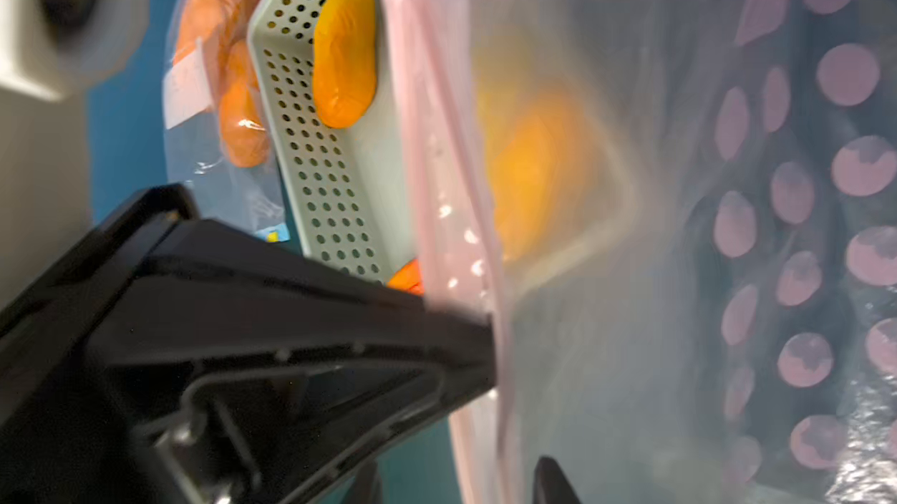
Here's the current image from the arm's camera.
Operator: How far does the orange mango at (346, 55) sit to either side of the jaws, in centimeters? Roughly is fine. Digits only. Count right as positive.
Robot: -10
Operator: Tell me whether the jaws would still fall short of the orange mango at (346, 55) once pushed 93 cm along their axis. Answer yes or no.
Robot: No.
